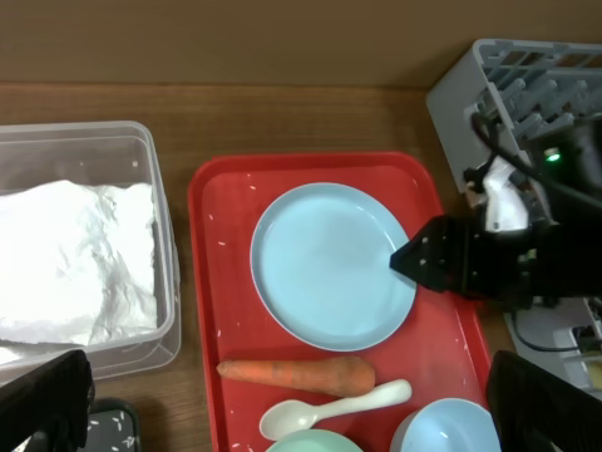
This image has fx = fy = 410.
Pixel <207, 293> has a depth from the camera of 0.40 m.
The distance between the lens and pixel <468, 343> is 0.45 m.
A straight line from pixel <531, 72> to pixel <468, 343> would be 0.40 m long.
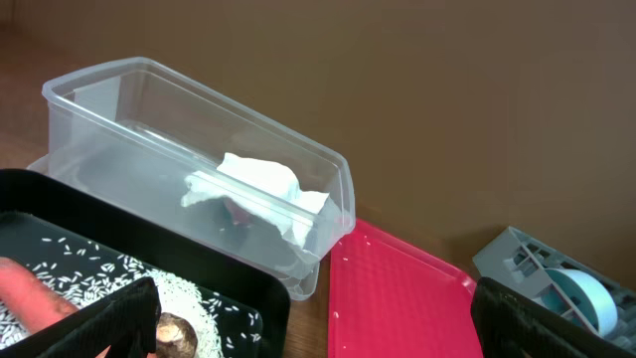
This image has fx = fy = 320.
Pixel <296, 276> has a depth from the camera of 0.37 m.
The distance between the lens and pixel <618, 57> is 0.51 m.
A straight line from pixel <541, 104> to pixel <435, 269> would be 0.34 m long.
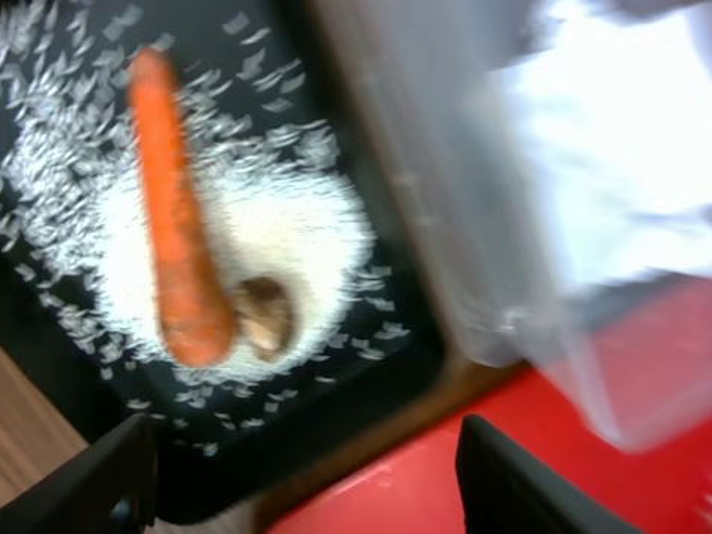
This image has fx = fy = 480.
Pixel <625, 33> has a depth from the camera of 0.26 m.
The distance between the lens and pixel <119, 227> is 0.23 m.
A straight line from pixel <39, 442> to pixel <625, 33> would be 0.38 m long.
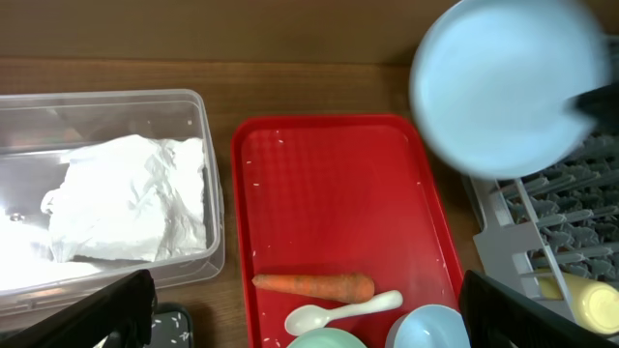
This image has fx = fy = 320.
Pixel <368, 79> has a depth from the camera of 0.55 m.
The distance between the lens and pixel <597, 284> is 0.37 m.
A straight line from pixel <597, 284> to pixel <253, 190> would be 0.43 m long.
